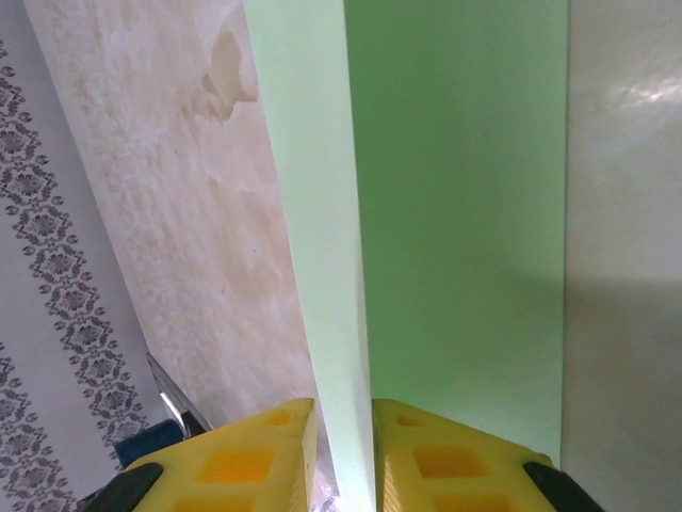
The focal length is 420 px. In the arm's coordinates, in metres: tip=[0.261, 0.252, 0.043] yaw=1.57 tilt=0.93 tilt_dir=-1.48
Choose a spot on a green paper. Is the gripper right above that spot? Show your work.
Green paper: pixel (458, 82)
Where the gripper would land: (417, 373)
Offset right in the image ≈ -0.003 m
Offset up in the image ≈ 0.067 m
Image right, in the arm's axes = (cos(yaw), sin(yaw)) = (cos(1.57), sin(1.57)) = (0.001, 1.000)
Image up, in the arm's axes = (-sin(yaw), cos(yaw)) = (-1.000, 0.001)
Move = offset right × image right + offset up × image up = -0.003 × (0.001, 1.000) + 0.067 × (-1.000, 0.001) = (-0.067, -0.003) m
New position = tip + move = (0.261, 0.252) + (-0.067, -0.003) = (0.194, 0.249) m
Length of the move = √((-0.067)² + (-0.003)²) = 0.067 m
Lined up (within 0.02 m)? 0.067 ≥ 0.02, so no
